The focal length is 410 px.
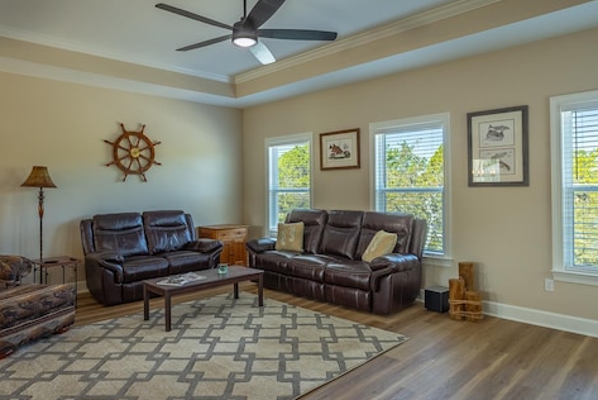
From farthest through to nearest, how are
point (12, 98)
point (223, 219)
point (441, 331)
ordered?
point (223, 219), point (12, 98), point (441, 331)

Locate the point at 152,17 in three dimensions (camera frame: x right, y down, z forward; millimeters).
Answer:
(-1454, -1809, 3970)

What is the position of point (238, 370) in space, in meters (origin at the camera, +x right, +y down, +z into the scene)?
(-0.44, 1.22, 2.99)

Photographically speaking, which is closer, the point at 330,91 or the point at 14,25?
the point at 14,25

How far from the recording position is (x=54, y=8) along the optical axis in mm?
3690

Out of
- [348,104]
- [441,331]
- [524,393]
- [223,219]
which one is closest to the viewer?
[524,393]

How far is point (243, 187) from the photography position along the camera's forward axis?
288 inches

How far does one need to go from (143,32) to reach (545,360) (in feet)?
15.7

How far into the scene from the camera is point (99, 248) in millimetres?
5032

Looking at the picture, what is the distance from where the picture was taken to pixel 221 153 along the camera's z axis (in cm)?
695

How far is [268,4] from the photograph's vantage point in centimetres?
301

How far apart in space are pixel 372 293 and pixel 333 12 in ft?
9.33

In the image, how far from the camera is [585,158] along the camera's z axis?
3.92 m

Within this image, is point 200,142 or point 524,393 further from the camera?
point 200,142

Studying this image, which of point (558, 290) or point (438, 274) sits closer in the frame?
point (558, 290)

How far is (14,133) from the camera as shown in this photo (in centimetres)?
472

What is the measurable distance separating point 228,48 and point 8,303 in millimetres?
3499

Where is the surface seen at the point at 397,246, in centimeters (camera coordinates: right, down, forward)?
(112, 52, 481)

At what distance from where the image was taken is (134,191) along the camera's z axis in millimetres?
5828

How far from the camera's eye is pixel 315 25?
4365 mm

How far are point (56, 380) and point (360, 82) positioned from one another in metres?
4.68

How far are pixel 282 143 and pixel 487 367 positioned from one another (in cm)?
443

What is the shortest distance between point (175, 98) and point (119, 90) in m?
0.86
